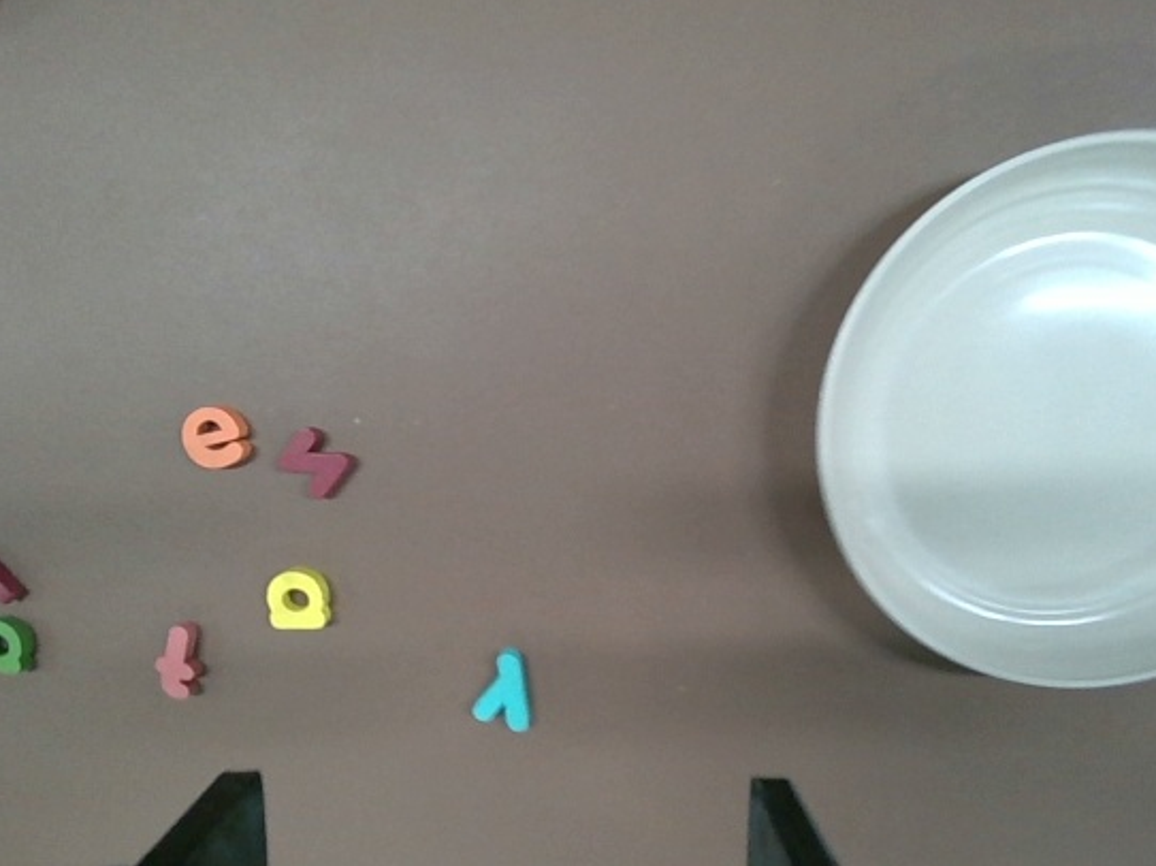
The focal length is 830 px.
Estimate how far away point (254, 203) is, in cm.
32.6
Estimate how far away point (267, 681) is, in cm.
36.4
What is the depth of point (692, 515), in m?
0.34
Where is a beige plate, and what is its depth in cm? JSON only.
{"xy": [1054, 408], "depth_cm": 31.2}
